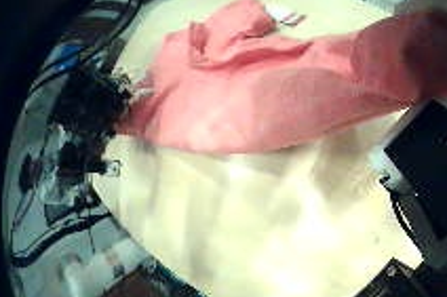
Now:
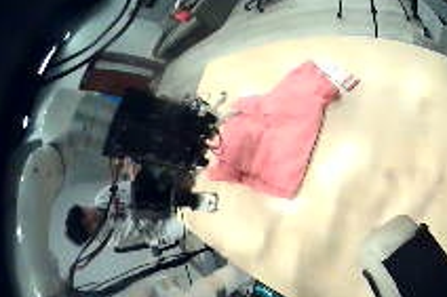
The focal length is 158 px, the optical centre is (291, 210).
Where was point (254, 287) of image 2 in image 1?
[156, 264]
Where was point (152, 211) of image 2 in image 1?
moved
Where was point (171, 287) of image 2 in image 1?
[74, 262]
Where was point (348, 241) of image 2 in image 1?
[235, 224]
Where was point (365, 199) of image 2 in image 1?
[257, 175]
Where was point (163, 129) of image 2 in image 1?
moved
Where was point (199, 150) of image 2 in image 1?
moved
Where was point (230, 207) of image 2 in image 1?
[126, 170]
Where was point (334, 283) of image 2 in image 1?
[223, 269]
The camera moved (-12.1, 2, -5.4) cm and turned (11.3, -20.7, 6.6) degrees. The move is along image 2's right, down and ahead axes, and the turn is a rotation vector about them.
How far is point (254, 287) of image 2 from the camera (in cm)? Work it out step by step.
In image 1: (156, 264)
Lens distortion: too large to triangulate
Depth by eye ~ 55.6 cm
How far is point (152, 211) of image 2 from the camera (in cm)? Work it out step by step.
In image 1: it moved, so can't triangulate
Depth by eye ~ 18.8 cm
